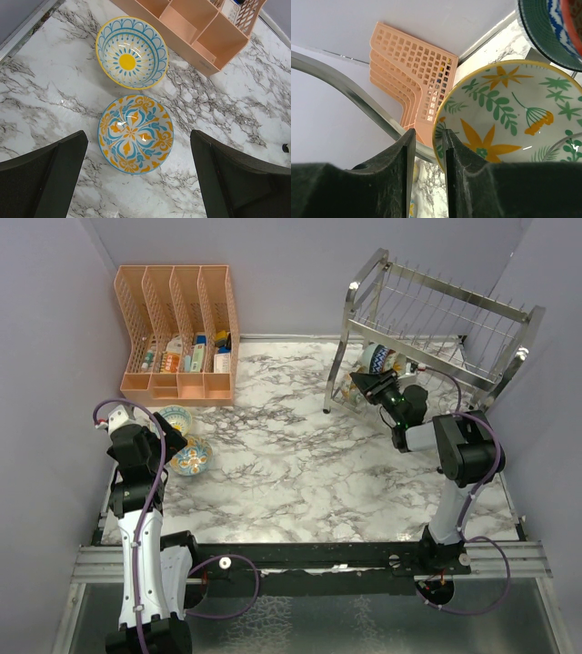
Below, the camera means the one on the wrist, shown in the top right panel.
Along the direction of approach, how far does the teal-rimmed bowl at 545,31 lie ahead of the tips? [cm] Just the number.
2.6
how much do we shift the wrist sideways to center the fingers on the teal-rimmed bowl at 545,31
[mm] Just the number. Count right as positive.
+75
